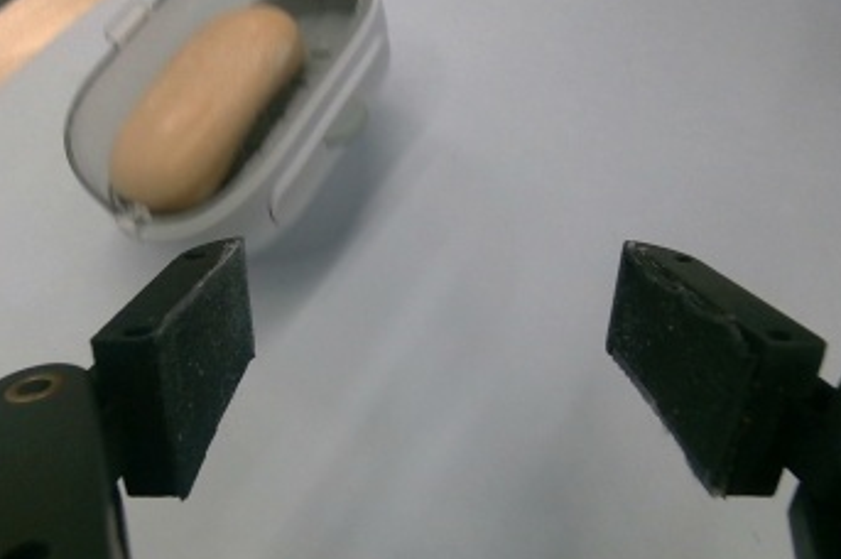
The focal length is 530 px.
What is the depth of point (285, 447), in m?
0.197
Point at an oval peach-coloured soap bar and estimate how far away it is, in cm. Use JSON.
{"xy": [190, 121], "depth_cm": 17.5}
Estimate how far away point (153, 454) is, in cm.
7.4
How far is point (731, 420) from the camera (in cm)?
7.4
